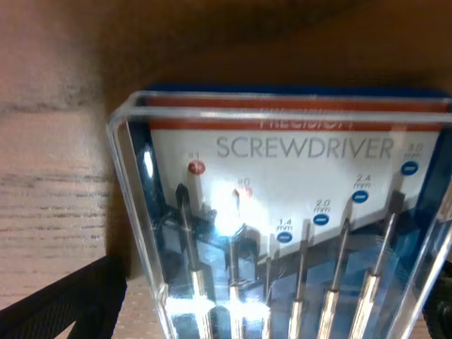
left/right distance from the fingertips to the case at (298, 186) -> 0.8 centimeters right
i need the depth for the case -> Approximately 7.6 centimeters
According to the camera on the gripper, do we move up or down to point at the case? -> Up
